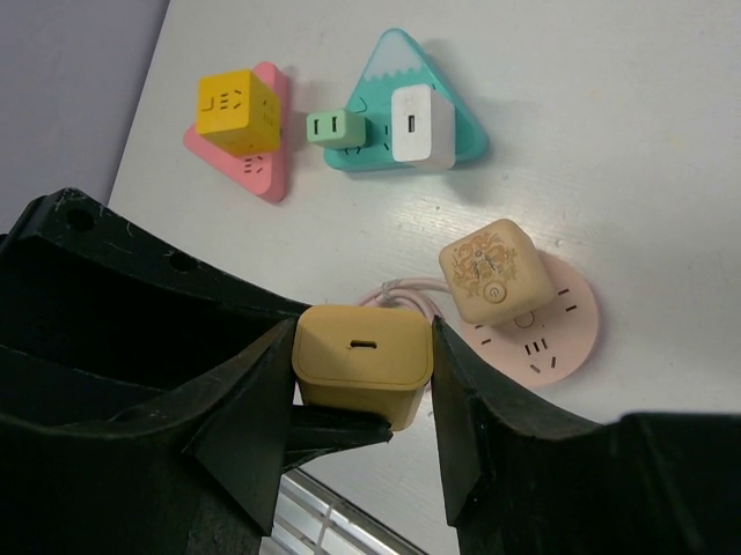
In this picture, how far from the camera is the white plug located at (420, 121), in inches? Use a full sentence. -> The z-distance from the camera to the white plug located at (420, 121) is 13.0 in.
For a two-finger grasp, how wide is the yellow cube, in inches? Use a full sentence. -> The real width of the yellow cube is roughly 3.3 in.
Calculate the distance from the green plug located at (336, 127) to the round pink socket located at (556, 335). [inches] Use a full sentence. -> The distance of the green plug located at (336, 127) from the round pink socket located at (556, 335) is about 9.4 in.
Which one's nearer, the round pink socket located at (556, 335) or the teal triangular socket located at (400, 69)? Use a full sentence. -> For the round pink socket located at (556, 335) versus the teal triangular socket located at (400, 69), closer to the camera is the round pink socket.
